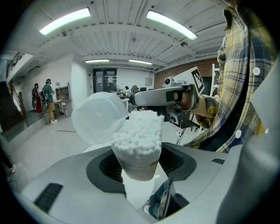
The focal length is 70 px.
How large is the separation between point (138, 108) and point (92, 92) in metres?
4.052

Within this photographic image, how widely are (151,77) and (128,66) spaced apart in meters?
1.990

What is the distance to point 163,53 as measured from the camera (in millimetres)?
2031

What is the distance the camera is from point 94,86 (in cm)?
435.2

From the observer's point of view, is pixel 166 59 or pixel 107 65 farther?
pixel 107 65

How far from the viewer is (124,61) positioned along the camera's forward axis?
3416 millimetres

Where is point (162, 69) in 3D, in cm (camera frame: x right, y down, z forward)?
(148.5, -286.0, 387.3)

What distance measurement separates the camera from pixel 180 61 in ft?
8.364

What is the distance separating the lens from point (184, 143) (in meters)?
1.355

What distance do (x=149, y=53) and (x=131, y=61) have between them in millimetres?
1419

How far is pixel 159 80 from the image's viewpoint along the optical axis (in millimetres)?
4512

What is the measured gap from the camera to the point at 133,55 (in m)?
2.778

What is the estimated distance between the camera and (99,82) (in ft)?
14.484

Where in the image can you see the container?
(139, 153)

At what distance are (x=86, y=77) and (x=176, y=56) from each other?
201.27 inches

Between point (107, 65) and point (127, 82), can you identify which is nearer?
point (107, 65)

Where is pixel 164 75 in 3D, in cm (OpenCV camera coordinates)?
(160.1, -240.2, 389.4)

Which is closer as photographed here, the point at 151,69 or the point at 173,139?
the point at 173,139
